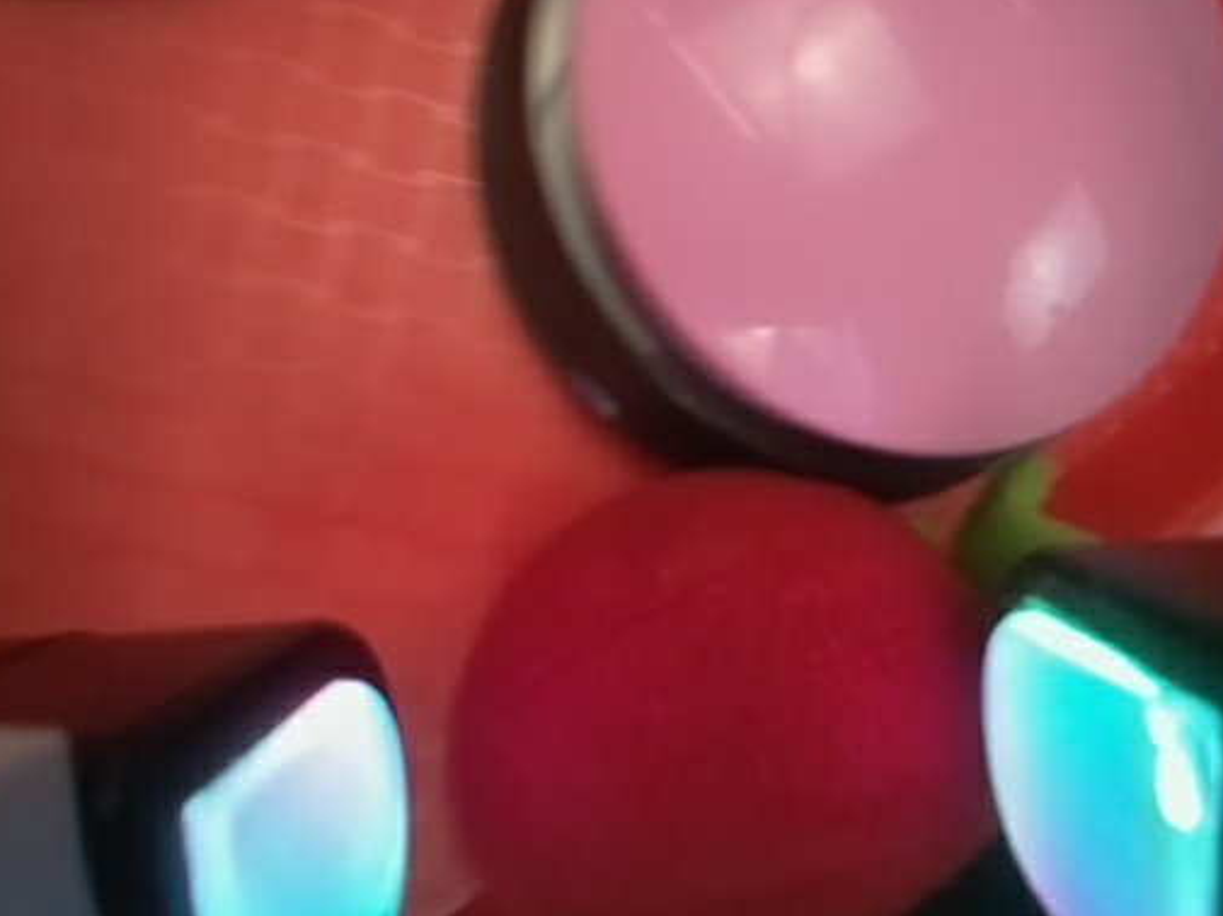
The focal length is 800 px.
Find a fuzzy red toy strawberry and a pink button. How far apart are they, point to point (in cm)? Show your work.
Fuzzy red toy strawberry: at (710, 703), depth ≈ 6.3 cm
Pink button: at (904, 112), depth ≈ 7.3 cm
Gap across the image ≈ 5.3 cm
Depth gap = 7.3 - 6.3 = 1.0 cm
Straight-line distance = sqrt(gap across the image^2 + depth gap^2) = sqrt(5.3^2 + 1.0^2) = 5.4 cm
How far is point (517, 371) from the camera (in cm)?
9.8
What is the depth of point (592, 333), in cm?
8.3
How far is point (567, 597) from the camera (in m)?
0.070
